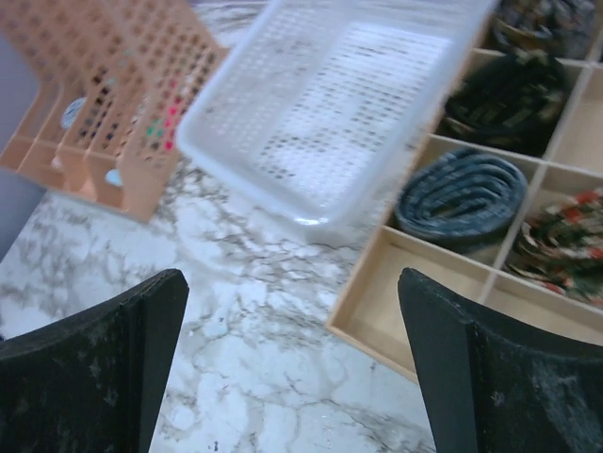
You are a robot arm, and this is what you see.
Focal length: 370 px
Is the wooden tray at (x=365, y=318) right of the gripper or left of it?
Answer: right
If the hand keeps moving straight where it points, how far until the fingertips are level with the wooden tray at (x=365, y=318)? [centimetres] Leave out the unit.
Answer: 9.4
